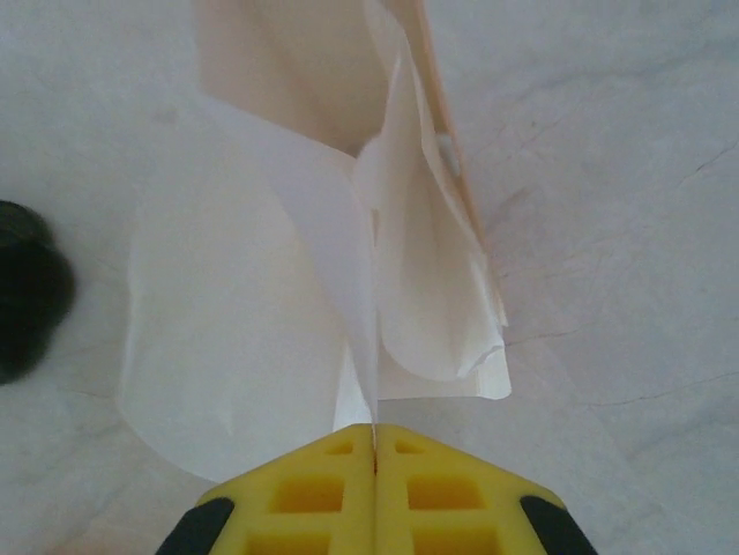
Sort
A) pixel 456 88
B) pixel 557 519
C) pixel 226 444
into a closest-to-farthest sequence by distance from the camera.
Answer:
pixel 557 519 < pixel 226 444 < pixel 456 88

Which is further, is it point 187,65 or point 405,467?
point 187,65

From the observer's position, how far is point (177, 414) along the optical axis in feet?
0.702

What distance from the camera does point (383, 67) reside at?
23.0 centimetres

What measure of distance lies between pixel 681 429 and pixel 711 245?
8.5cm

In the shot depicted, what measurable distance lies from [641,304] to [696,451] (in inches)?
2.61

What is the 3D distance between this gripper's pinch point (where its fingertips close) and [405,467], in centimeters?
2.2

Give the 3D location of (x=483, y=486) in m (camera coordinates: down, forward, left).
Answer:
(0.030, 0.066, -0.017)

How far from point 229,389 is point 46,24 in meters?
0.230

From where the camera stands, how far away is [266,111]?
24.0cm

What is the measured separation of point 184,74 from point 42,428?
193 millimetres

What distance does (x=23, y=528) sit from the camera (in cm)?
21.1

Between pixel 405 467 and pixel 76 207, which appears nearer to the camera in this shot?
pixel 405 467

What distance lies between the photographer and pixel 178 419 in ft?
0.700

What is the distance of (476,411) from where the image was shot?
0.670ft

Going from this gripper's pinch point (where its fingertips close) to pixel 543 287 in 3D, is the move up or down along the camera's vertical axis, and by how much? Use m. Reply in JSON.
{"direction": "up", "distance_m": 0.031}

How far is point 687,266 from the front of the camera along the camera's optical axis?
0.207 metres

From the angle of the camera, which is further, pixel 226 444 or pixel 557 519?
pixel 226 444

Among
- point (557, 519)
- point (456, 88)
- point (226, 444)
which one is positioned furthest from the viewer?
point (456, 88)

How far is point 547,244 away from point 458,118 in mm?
76

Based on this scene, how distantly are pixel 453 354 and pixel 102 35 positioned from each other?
0.255m

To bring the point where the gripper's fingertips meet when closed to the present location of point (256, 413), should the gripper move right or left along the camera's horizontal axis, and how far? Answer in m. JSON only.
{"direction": "left", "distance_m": 0.051}

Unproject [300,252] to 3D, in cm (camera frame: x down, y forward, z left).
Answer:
(-1.3, 21.8, 3.0)

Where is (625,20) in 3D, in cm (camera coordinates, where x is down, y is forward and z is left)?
(-13.2, 22.9, -13.3)

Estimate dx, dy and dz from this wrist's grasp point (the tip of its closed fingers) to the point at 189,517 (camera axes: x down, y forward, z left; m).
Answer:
(-0.003, -0.033, 0.025)

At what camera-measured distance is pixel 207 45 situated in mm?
243

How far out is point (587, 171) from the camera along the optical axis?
21.8 cm
